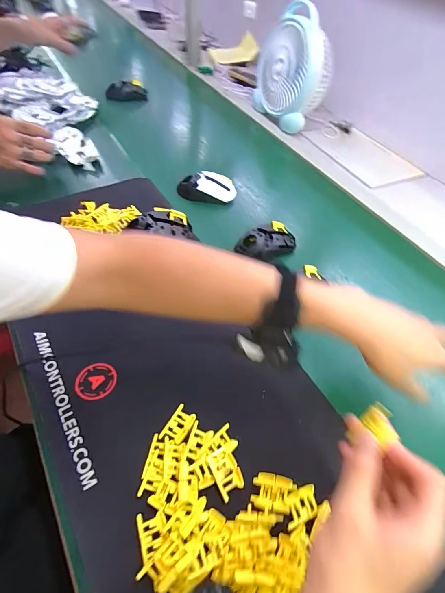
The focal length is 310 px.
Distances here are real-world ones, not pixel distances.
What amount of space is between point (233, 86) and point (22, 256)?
3.635 ft

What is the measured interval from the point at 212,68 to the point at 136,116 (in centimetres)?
32.9

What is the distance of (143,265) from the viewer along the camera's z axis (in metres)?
0.27

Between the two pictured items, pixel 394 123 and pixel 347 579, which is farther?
pixel 394 123

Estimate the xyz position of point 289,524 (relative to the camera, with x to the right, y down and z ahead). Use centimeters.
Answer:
(6.6, 22.6, 29.5)

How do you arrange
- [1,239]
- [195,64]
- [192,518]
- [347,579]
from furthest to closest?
[195,64]
[192,518]
[1,239]
[347,579]

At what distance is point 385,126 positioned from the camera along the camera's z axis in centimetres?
101.1

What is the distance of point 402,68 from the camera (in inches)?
36.24

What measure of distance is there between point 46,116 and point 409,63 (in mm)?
993

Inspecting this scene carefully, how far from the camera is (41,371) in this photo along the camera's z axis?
0.41 meters

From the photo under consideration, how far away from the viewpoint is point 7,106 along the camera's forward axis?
0.81m

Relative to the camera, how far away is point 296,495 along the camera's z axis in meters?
0.31

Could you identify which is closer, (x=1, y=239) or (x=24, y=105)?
(x=1, y=239)

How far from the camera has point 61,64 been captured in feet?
3.38

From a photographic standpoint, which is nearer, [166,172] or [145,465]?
[145,465]

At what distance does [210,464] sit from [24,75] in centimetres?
104.7

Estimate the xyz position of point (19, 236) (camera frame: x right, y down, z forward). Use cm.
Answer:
(-14.7, -4.3, 24.2)

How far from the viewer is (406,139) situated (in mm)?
992

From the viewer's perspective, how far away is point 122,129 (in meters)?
1.09

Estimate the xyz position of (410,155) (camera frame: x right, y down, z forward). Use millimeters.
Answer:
(616, -459, 1001)

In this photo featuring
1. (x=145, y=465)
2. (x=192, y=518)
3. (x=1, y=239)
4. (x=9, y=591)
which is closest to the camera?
(x=1, y=239)

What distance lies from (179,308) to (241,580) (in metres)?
0.24

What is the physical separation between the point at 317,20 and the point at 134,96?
54.6 centimetres
